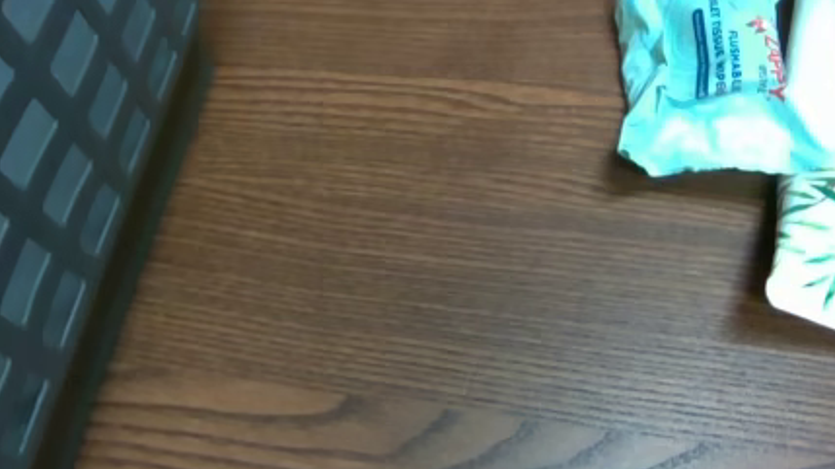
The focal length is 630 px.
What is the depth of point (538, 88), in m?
0.30
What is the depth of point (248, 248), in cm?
28.2
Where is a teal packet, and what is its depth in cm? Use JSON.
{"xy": [709, 119], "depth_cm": 24.9}
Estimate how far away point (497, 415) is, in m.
0.24
